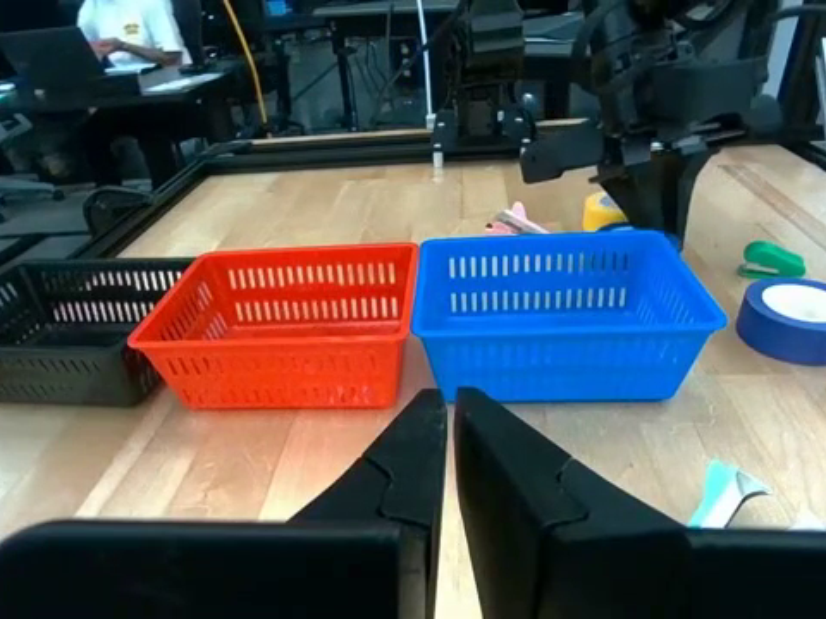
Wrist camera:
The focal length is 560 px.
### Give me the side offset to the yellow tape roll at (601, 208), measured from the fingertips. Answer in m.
right by 0.162

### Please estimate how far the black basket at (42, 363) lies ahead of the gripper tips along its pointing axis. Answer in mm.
193

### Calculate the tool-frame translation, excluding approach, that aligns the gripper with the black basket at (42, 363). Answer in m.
left by 0.214 / down by 0.080

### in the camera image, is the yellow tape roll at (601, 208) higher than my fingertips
yes

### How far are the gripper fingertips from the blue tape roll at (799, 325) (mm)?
306

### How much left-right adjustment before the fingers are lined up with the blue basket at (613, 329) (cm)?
right by 9.7

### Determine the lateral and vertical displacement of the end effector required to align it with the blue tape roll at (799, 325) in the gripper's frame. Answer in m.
right by 0.223 / down by 0.059

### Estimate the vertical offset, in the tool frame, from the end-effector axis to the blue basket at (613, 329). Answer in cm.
down by 4.5

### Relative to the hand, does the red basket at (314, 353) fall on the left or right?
left

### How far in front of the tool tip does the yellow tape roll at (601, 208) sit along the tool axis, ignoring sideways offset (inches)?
14.6

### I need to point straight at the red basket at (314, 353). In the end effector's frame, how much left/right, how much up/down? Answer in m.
left by 0.052 / down by 0.062

